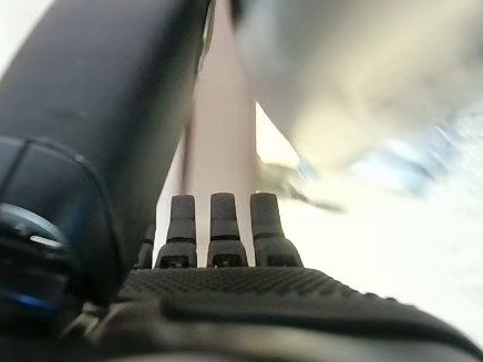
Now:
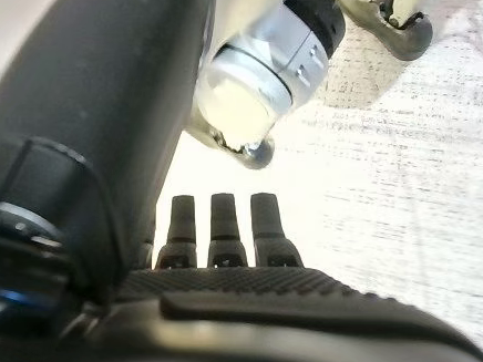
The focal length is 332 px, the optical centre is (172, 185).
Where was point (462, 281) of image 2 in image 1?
out of view
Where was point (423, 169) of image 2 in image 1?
out of view
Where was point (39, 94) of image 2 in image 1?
on the gripper
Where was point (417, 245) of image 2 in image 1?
out of view
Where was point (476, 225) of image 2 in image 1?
out of view
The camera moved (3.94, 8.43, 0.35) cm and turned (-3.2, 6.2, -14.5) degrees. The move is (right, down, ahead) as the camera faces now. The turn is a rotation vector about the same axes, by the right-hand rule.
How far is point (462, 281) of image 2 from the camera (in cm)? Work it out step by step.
Same point in image 1: out of view, so can't triangulate
Depth by eye ≈ 50.0 cm
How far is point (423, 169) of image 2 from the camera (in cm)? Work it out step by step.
Same point in image 1: out of view, so can't triangulate
Depth by eye ≈ 53.2 cm
